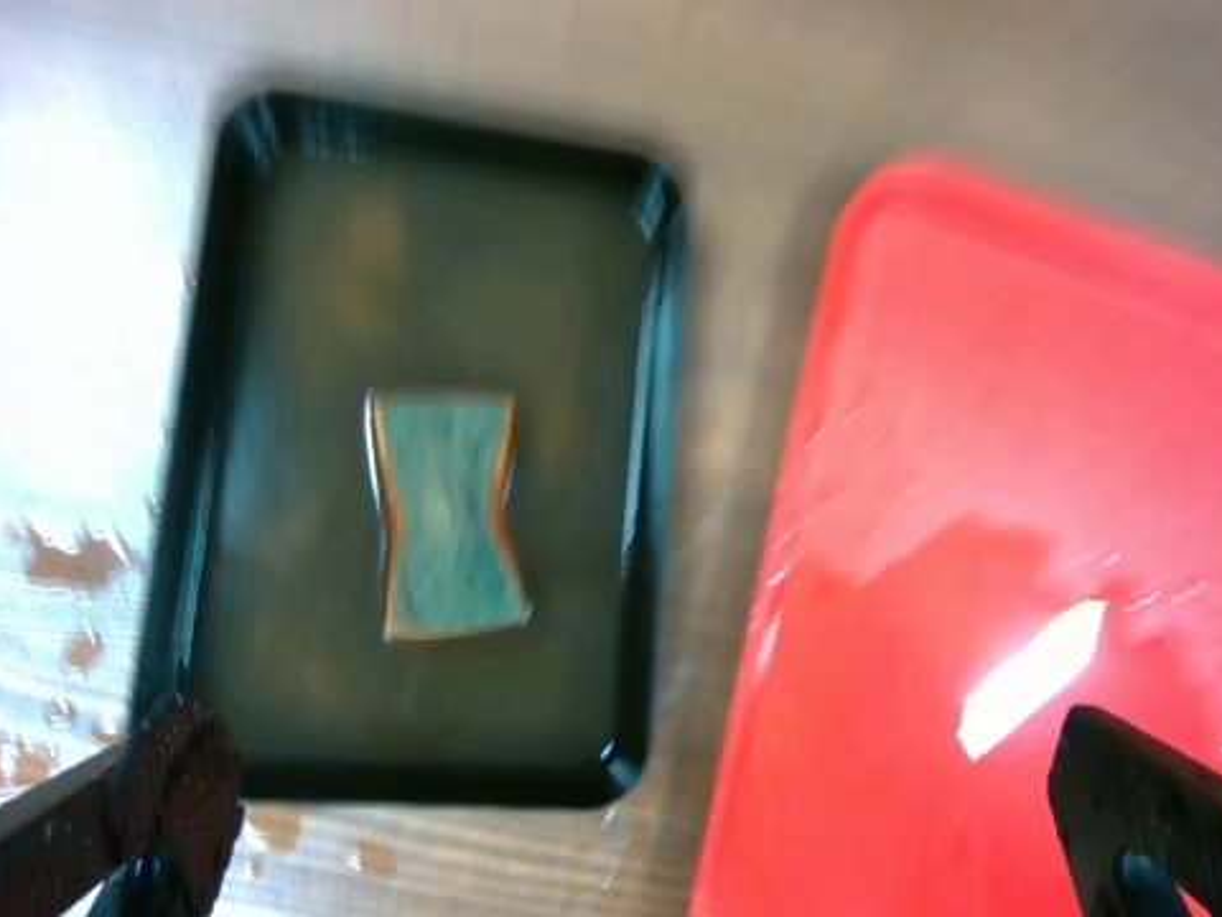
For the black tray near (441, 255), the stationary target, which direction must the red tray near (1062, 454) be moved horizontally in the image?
Left
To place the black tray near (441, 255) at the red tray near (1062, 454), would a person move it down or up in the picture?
Down
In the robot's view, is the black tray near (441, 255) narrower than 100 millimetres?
No
